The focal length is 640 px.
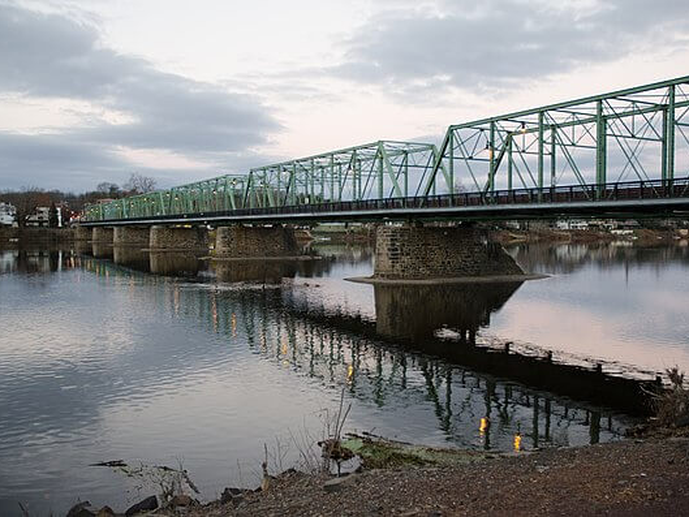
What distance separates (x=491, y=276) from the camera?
58.8 metres

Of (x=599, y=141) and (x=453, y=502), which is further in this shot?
(x=599, y=141)

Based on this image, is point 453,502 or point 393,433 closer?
point 453,502

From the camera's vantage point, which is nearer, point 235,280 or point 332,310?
point 332,310

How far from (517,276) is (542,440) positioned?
152 feet

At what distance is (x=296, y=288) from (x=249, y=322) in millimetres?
19140

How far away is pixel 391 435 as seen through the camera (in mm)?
16604

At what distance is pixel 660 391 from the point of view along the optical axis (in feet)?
67.0

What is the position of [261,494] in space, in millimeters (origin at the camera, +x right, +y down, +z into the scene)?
(-1577, 4468, 12103)

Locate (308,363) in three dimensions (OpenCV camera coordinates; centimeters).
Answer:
(-147, 428, 2586)

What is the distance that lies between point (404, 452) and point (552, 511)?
18.4 ft

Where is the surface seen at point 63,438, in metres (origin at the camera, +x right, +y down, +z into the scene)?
(-7.28, 4.66, 16.65)

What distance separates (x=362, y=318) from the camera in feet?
126

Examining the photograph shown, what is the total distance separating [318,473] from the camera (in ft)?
44.3

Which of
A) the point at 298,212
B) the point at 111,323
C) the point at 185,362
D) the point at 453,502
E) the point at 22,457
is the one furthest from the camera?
the point at 298,212

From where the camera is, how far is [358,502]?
10.7 m

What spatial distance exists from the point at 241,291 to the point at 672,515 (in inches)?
1784

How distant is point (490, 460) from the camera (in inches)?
540

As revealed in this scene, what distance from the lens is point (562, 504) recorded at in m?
9.79

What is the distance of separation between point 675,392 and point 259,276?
5329 cm

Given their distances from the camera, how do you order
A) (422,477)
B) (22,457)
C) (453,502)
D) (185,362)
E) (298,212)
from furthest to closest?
(298,212) → (185,362) → (22,457) → (422,477) → (453,502)

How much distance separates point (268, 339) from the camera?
31140 millimetres

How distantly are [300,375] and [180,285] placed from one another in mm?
35919
